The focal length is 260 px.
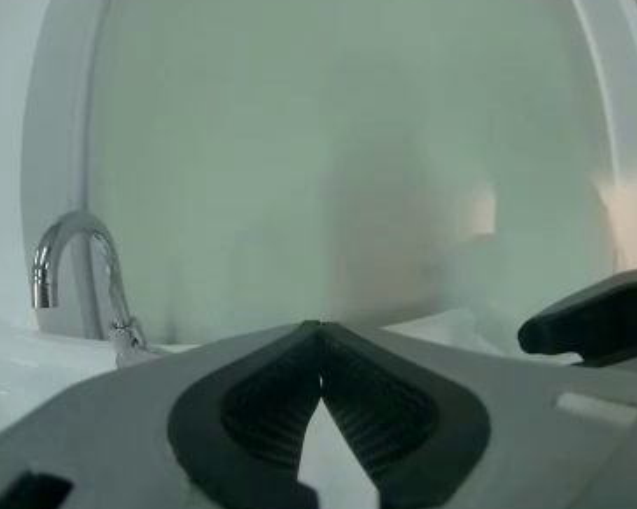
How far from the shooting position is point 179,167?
1.510 feet

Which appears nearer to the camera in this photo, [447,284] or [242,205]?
[242,205]

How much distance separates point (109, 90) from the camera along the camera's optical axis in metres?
0.413

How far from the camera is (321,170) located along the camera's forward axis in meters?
0.481

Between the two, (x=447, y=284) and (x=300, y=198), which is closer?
(x=300, y=198)

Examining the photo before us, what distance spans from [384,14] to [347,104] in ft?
0.810

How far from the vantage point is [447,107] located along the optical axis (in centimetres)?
47.4

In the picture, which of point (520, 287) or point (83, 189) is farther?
point (520, 287)

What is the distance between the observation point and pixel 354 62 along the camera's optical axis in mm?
441

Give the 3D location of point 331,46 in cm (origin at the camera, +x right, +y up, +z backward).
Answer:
(2.7, 42.1, -43.0)

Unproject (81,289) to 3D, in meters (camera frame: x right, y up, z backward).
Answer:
(-0.512, -0.101, -0.475)

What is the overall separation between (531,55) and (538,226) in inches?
18.47

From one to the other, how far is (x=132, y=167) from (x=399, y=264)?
1.914 feet

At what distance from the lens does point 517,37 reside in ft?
1.471

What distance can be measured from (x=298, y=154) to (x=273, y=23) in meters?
0.297

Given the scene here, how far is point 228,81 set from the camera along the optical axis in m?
0.432

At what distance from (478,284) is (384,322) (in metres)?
0.235

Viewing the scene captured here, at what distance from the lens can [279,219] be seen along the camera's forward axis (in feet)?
1.619

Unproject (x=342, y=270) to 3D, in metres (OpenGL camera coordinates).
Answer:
(0.046, -0.031, -0.521)

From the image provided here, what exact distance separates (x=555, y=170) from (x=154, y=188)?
957 millimetres

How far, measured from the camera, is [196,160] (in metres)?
0.460
